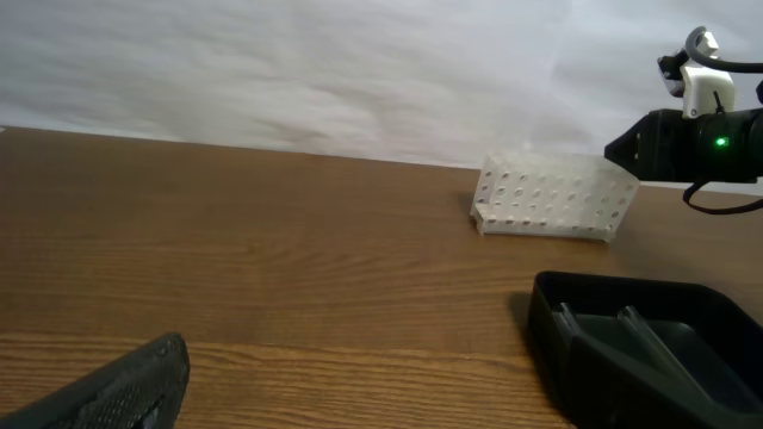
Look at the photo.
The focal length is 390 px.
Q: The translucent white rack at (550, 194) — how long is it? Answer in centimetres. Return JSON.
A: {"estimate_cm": 18.6}
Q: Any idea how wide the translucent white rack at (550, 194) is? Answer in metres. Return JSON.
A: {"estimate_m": 0.102}
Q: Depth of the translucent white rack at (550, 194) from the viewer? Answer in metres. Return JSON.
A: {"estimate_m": 0.456}
